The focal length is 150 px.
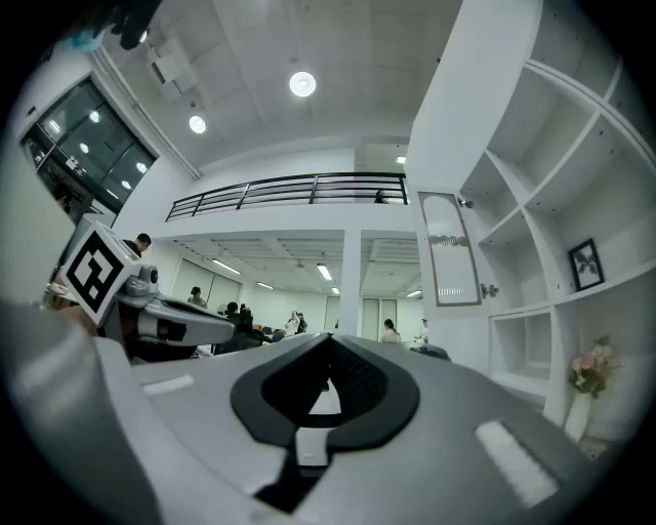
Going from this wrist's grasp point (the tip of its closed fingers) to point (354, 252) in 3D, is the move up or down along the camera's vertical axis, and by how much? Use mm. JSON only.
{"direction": "up", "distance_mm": 119}

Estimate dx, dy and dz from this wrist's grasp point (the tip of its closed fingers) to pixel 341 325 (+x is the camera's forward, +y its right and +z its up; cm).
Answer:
(145.2, 13.3, -66.2)

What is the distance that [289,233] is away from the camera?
2192 millimetres

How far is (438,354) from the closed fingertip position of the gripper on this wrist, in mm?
1052

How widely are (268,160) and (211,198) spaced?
1.685 meters

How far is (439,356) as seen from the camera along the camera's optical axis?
723 mm

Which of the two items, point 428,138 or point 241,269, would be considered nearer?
point 428,138

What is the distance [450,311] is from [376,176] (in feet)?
8.579

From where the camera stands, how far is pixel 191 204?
3.142 meters

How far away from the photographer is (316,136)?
2.937 m

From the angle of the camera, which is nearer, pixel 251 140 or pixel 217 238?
pixel 217 238

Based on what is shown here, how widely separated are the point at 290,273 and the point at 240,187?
2676 mm

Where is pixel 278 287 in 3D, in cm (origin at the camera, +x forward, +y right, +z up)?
(626.0, -217.9, -123.9)

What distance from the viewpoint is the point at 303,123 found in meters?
2.894

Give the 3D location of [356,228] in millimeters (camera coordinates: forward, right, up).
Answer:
(1935, 335, 386)

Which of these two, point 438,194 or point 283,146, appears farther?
point 283,146

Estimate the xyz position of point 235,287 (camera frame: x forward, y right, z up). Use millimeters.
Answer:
(6293, -4289, -1331)

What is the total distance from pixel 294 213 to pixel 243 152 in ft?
9.875

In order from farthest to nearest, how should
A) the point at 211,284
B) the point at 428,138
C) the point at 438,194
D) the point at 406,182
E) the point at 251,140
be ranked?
the point at 211,284 → the point at 251,140 → the point at 406,182 → the point at 428,138 → the point at 438,194

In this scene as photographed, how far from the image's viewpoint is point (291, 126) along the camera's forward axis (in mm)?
2956

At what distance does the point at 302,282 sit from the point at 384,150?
4.575 metres

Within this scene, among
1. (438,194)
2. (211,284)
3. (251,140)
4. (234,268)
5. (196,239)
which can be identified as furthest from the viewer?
(211,284)

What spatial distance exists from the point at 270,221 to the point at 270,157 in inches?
98.88

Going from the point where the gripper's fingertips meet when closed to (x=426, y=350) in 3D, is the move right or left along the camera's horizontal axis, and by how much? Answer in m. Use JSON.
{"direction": "right", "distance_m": 0.589}

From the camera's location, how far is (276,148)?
3227 millimetres

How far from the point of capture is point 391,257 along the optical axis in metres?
2.997

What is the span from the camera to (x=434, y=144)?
3.804ft
